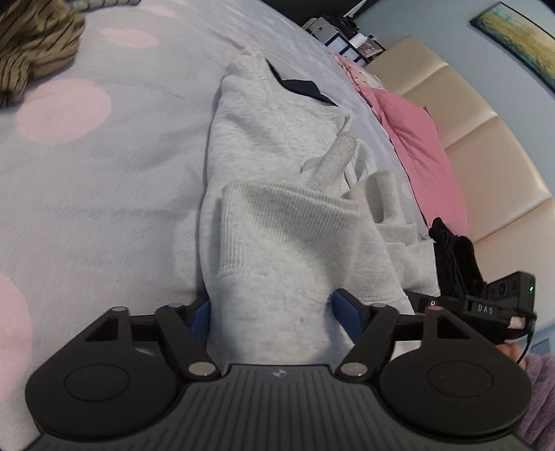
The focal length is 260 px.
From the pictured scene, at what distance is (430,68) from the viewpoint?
112.1 cm

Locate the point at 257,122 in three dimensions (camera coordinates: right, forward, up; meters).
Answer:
(-0.018, 0.208, 0.094)

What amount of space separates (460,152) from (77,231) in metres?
1.360

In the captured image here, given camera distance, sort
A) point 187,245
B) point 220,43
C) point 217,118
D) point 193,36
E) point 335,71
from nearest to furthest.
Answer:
point 187,245 → point 217,118 → point 193,36 → point 220,43 → point 335,71

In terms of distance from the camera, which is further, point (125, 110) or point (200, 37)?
point (200, 37)

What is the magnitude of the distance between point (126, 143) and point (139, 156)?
0.015 meters

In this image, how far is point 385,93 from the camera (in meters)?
0.952

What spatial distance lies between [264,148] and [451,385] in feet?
0.646

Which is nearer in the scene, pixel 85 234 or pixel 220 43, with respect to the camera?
pixel 85 234

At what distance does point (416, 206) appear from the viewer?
631mm

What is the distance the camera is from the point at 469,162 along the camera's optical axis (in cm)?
93.8

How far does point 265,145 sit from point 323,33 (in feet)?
6.206

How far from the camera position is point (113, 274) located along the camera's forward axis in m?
0.112

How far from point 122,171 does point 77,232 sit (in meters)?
0.050

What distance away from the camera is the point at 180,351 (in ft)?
0.215

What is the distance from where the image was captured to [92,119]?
13.1 centimetres

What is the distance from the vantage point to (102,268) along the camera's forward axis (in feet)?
0.356

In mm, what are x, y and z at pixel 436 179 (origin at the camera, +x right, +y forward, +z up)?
(547, 768, 181)

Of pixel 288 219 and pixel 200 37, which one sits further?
pixel 200 37

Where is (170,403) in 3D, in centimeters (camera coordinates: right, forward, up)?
(-2.5, 4.6, -4.0)

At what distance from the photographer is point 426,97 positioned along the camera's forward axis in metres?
1.139

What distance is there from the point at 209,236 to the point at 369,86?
48.76 inches

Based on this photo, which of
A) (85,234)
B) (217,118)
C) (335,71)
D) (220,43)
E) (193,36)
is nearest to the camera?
(85,234)
